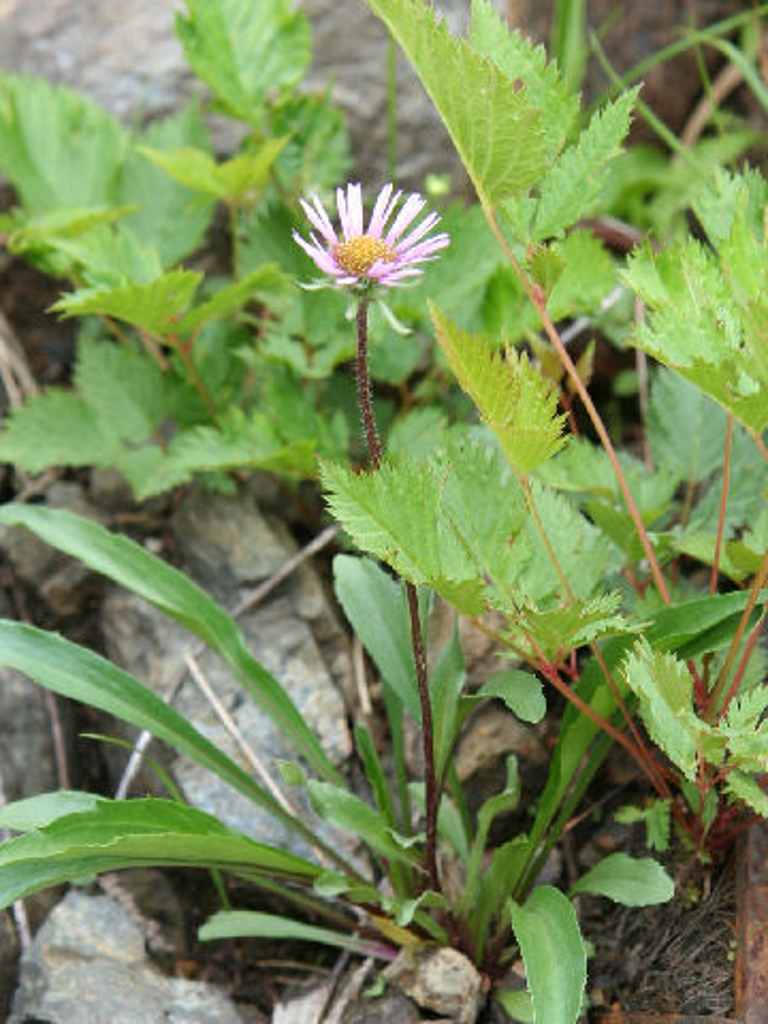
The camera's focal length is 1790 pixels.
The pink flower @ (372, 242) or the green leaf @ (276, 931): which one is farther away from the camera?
green leaf
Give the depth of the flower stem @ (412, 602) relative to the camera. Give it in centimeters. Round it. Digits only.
36
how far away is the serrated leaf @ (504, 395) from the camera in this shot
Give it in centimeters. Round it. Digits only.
33
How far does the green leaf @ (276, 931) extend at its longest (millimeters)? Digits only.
38
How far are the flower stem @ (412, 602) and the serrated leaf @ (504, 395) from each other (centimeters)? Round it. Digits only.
5
